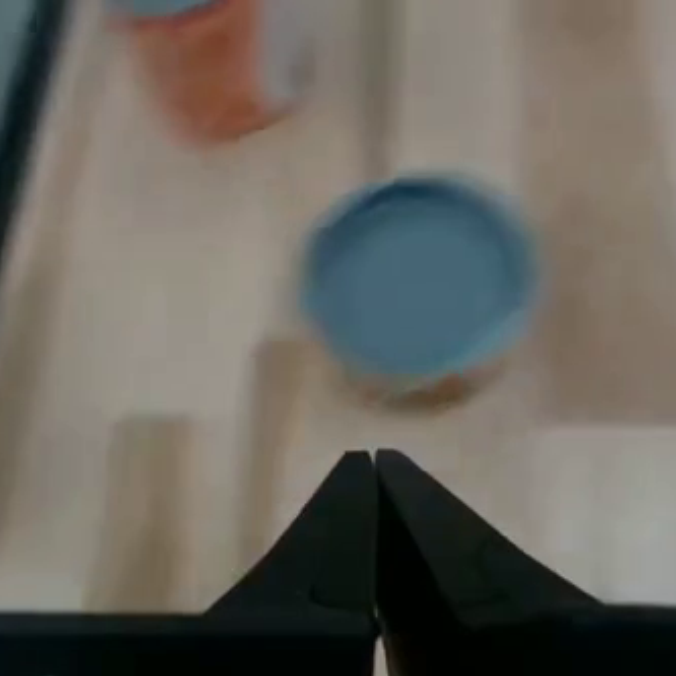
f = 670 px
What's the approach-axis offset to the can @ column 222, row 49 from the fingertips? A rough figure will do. approximately 6 inches
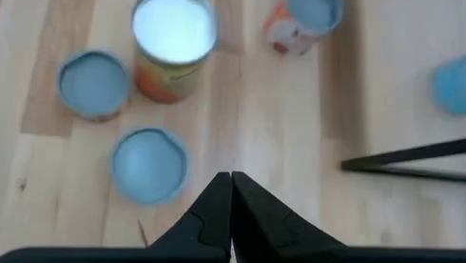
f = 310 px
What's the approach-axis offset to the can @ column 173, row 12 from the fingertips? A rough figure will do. approximately 6 inches
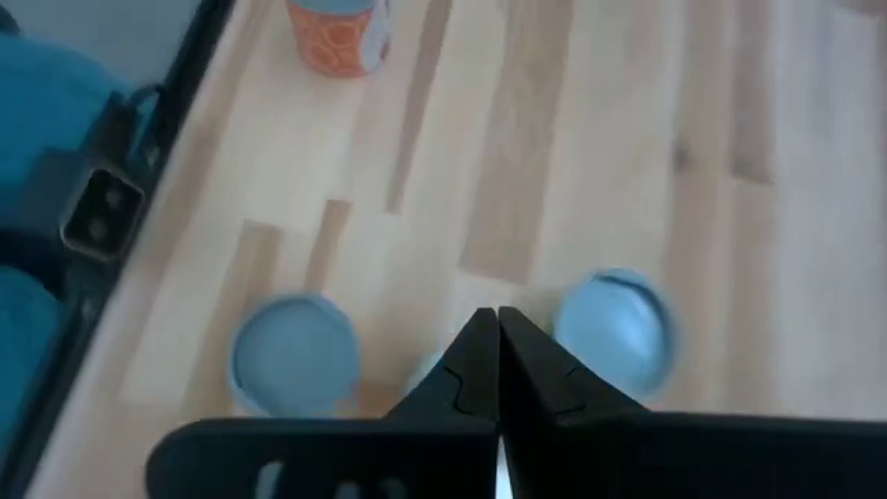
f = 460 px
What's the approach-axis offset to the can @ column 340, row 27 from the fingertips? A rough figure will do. approximately 8 inches
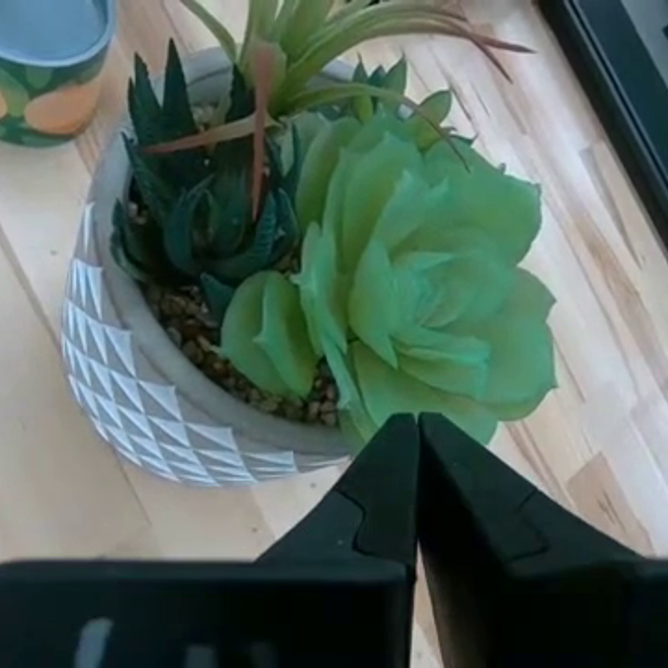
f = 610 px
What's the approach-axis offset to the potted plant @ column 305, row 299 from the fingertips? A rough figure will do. approximately 1 inch
